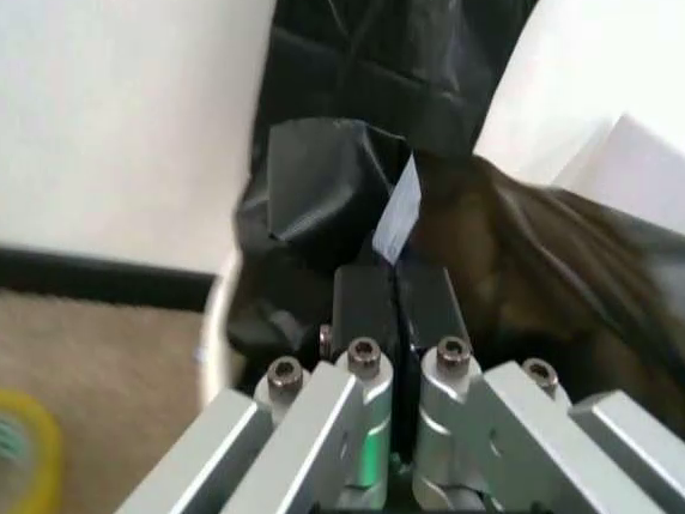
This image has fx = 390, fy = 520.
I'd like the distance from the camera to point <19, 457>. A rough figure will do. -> 33 centimeters
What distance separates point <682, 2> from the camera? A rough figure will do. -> 55 centimeters
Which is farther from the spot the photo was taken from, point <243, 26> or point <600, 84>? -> point <600, 84>
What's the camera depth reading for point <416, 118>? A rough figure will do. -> 48 centimeters
